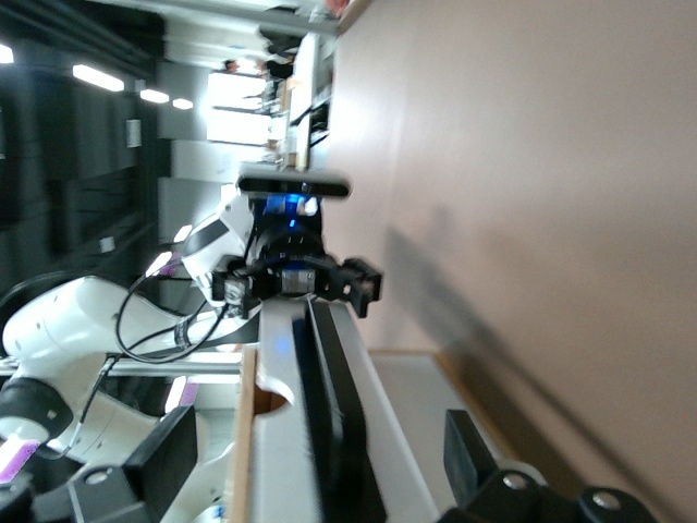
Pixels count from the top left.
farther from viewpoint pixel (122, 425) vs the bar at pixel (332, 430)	Pixel (122, 425).
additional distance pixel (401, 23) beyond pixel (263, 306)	292mm.
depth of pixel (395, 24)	691mm.
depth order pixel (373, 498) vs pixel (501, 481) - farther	Pixel (373, 498).
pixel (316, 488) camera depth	177mm.
